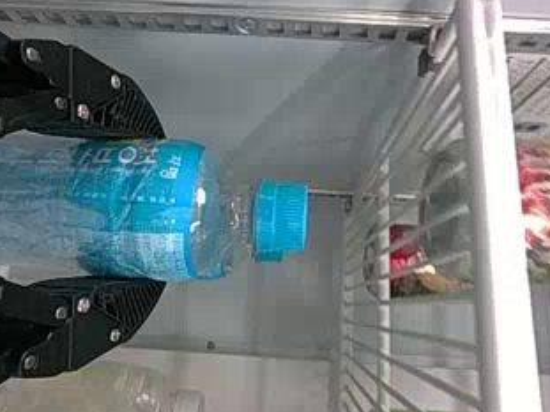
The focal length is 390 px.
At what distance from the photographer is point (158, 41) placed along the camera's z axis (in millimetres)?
210

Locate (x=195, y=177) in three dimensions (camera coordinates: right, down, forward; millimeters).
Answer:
(-30, -11, 146)

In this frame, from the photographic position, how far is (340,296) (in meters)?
0.457

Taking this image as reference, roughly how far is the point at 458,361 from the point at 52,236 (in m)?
0.452

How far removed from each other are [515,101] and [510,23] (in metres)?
0.081

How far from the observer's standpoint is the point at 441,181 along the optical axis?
0.169 metres

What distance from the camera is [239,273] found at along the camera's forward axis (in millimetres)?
473

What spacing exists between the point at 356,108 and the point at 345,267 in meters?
0.228

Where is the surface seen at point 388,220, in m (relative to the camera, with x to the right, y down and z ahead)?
(0.083, 0.010, 0.279)

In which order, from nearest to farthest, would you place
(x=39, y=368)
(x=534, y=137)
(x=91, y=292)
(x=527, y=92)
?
(x=39, y=368) → (x=91, y=292) → (x=527, y=92) → (x=534, y=137)

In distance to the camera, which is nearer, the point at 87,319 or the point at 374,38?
the point at 87,319

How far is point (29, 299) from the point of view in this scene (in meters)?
0.109

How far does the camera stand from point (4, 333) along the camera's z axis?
0.367ft

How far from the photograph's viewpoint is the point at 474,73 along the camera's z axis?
12.8 centimetres

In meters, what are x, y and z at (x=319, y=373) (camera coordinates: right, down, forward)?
(0.050, 0.188, 0.428)

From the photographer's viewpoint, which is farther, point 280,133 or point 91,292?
point 280,133

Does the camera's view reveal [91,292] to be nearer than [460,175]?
Yes

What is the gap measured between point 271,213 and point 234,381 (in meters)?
0.345

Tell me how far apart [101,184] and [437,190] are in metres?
0.143

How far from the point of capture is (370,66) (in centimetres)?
21.6

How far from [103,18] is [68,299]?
0.478ft

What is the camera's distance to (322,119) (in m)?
0.285

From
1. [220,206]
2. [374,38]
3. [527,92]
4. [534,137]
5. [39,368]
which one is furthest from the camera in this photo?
[534,137]
